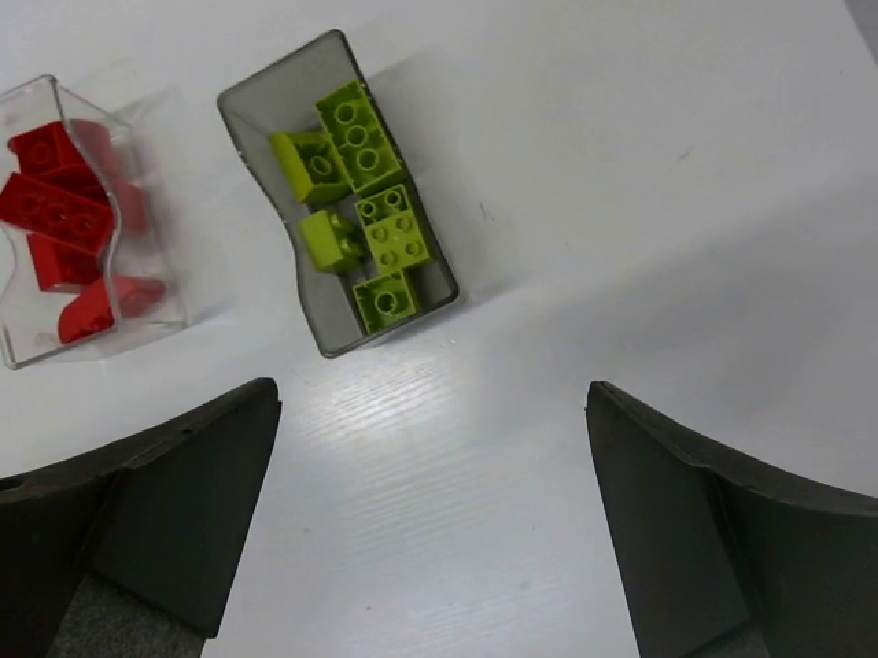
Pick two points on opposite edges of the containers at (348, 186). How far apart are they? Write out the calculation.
Real size ≈ 7.8 cm
Edges: (280, 216), (405, 162)
Apparent size = √((405 − 280)² + (216 − 162)²) = 136 px
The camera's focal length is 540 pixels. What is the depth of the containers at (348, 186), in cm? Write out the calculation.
Distance from the camera = focal length × real size / apparent size = 540 × 7.8 / 136 = 31.0 cm
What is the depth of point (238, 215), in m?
0.360
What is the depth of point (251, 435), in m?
0.132
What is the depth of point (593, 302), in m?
0.321
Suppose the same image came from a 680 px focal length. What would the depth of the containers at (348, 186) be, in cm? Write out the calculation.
Distance from the camera = focal length × real size / apparent size = 680 × 7.8 / 136 = 39.0 cm
